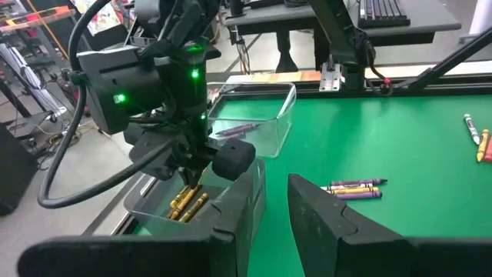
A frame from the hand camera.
In the direction the gripper is pointing, how far off is the yellow crayon at 363,189? Reply in plain English.
Projected onto the approach axis, the distance from the fingertips to the yellow crayon at 363,189 comes to 25.3 centimeters.
Align with the yellow crayon at 363,189: left or right? Reply in plain English.
In the photo, the yellow crayon at 363,189 is found to the right of the gripper.
